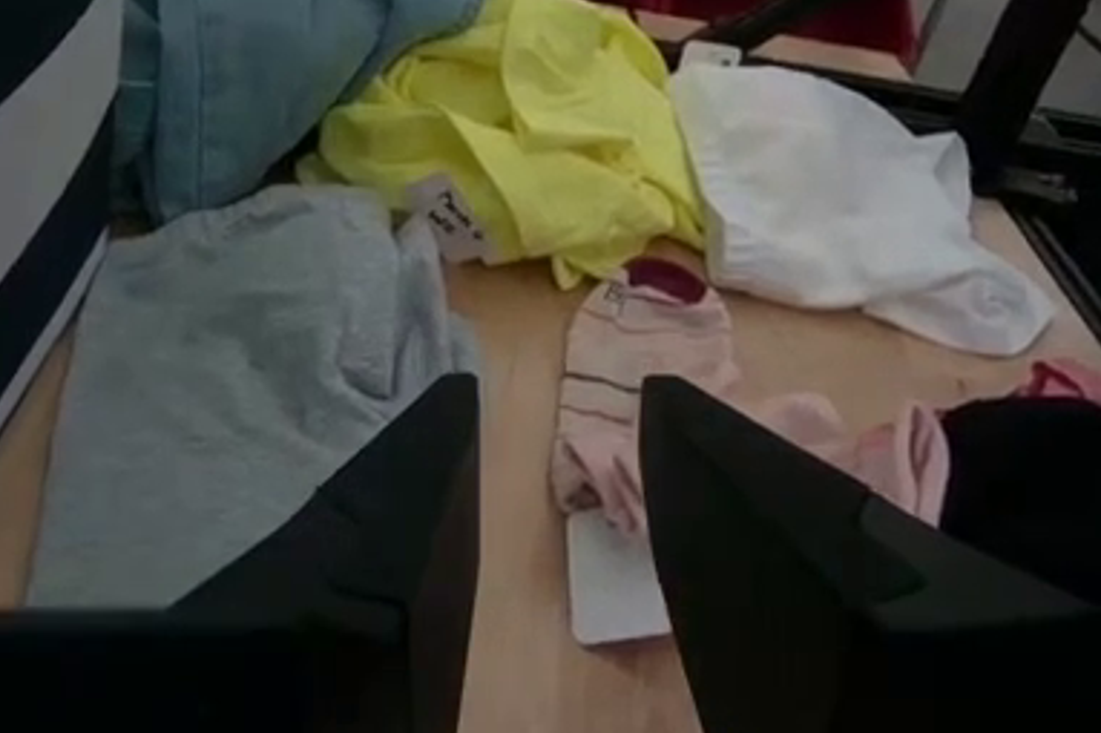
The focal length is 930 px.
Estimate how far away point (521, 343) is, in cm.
43.0
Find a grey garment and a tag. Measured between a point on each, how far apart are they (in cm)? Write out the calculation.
Grey garment: pixel (274, 332), depth ≈ 38.3 cm
Tag: pixel (432, 196), depth ≈ 45.0 cm
Gap in the image plane ≈ 8.6 cm
Depth gap = 45.0 - 38.3 = 6.7 cm
Straight-line distance = sqrt(gap in the image plane^2 + depth gap^2) = sqrt(8.6^2 + 6.7^2) = 10.9 cm
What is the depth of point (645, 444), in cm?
10.2
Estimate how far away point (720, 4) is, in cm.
203.7
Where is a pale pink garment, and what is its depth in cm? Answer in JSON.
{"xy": [651, 326], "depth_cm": 43.8}
